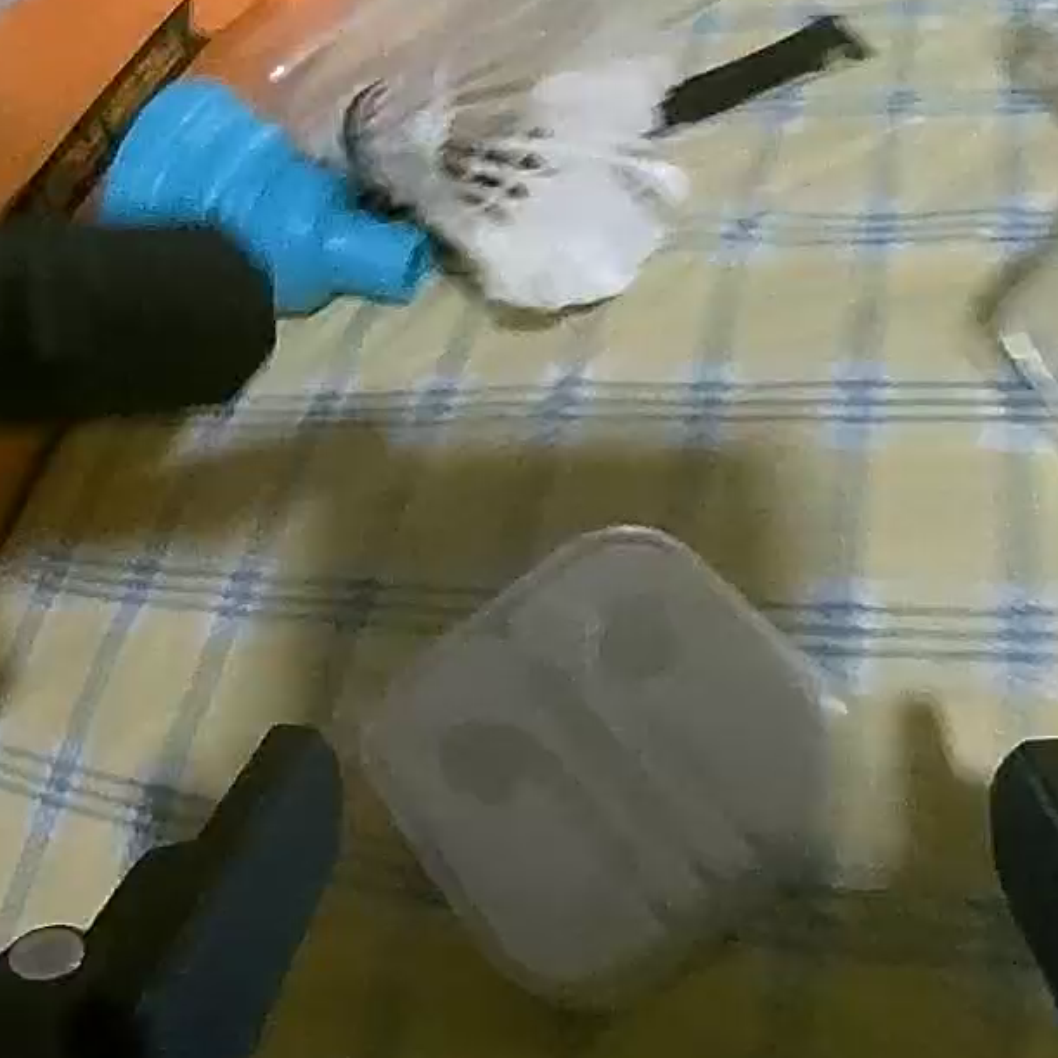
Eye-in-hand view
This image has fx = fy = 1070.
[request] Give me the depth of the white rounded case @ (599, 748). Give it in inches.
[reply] 6.0 in
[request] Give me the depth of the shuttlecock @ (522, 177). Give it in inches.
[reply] 8.6 in
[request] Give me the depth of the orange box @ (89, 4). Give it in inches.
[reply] 8.9 in
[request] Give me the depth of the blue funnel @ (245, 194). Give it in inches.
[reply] 8.8 in
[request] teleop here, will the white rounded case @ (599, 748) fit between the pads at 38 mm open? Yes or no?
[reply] No
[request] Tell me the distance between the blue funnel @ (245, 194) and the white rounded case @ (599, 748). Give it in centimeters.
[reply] 15.2 cm
